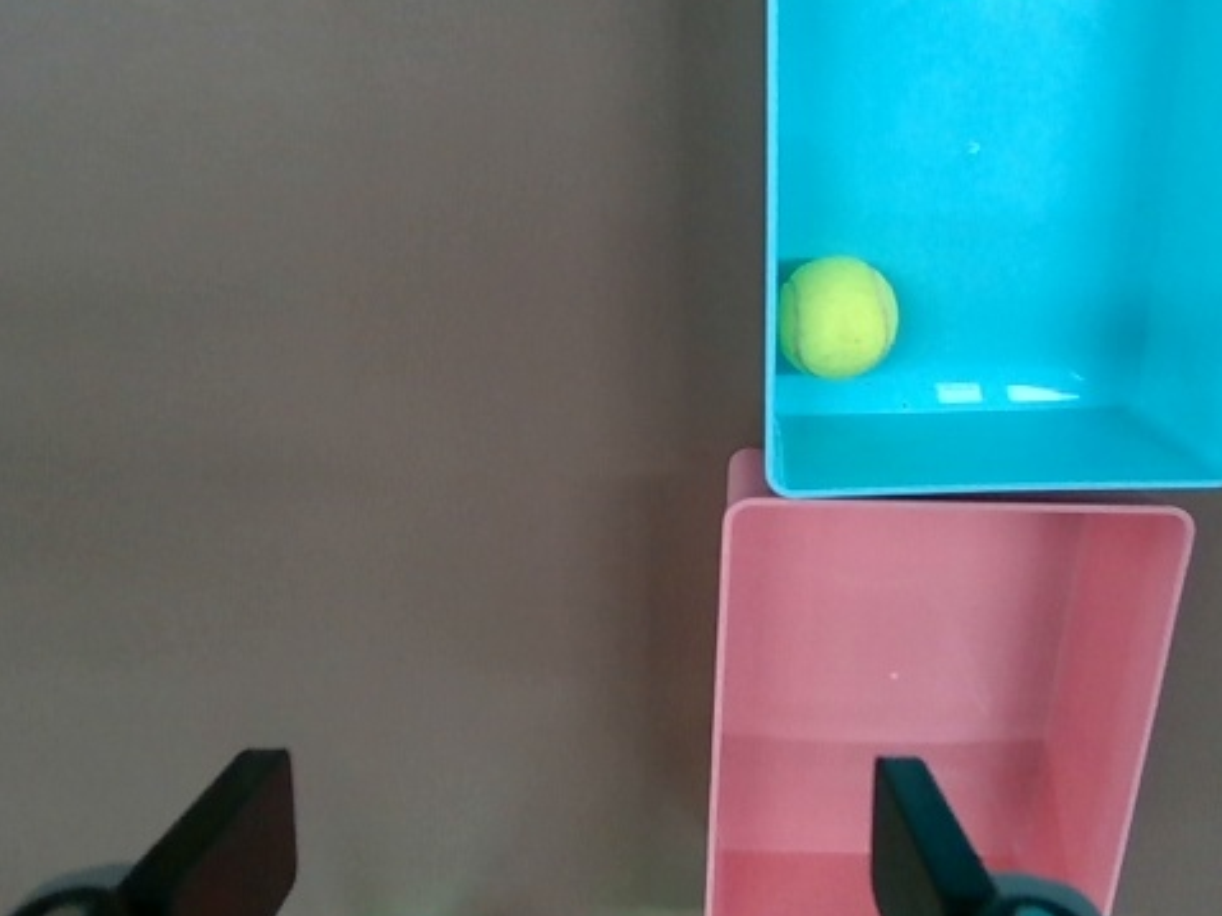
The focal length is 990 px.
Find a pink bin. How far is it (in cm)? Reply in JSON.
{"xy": [988, 639], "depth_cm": 62.7}
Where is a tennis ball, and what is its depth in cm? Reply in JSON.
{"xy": [840, 312], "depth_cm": 51.0}
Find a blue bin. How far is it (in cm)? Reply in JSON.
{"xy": [1049, 8], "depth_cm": 51.1}
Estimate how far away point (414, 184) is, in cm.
54.1
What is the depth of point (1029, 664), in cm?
63.3
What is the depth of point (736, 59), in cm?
52.0
